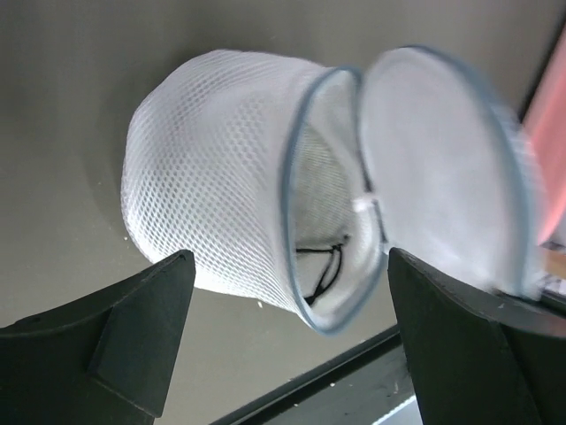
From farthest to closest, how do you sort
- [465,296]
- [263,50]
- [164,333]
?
[263,50] → [164,333] → [465,296]

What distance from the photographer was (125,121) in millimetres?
234

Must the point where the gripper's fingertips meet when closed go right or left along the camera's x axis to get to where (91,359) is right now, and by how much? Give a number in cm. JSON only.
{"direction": "left", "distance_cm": 4.3}

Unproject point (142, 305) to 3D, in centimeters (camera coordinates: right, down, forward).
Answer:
(-4.1, 2.6, 9.8)

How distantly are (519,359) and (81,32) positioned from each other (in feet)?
0.855

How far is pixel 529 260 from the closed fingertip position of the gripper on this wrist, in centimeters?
10.6

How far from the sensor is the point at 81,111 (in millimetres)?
220

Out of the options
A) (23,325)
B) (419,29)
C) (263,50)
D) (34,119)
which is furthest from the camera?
(419,29)

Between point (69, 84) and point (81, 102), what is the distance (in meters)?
0.012

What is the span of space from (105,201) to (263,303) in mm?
174

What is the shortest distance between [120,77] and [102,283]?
0.150 metres

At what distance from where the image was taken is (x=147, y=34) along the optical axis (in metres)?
0.225

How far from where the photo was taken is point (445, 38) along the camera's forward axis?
34.8 cm

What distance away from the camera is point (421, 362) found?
10.9cm

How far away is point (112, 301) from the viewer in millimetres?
89

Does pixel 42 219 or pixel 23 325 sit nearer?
pixel 23 325

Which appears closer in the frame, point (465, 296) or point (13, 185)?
point (465, 296)

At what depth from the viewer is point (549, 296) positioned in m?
0.161

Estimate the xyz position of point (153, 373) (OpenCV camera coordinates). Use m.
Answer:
(-0.041, 0.049, 0.106)

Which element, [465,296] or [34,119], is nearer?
[465,296]

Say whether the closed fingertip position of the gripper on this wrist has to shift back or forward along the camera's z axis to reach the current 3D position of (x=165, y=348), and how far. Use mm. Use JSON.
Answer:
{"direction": "back", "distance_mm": 34}

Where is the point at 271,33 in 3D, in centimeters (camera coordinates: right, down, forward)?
(-1.2, -13.8, 26.3)

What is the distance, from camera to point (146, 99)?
0.699ft

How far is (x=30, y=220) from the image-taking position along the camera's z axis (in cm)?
22.6

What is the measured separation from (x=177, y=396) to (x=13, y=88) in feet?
0.928

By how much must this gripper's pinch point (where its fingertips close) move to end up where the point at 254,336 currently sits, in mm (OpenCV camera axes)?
(-35, 106, 200)

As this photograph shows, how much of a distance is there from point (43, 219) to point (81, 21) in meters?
0.128
